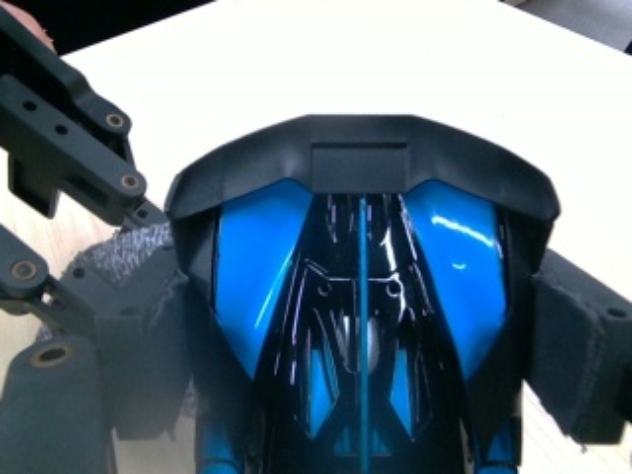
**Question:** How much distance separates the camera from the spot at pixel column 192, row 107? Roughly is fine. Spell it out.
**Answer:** thirty-five centimetres

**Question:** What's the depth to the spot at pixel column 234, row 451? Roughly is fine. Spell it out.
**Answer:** seven centimetres

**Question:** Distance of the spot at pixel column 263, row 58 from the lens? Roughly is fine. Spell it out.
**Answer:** thirty-nine centimetres

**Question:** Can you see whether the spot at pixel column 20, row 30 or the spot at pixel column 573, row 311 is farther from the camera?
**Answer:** the spot at pixel column 20, row 30

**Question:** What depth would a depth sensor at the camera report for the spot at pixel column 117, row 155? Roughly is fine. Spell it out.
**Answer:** thirteen centimetres

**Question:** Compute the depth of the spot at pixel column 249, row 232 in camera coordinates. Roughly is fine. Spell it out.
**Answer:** seven centimetres

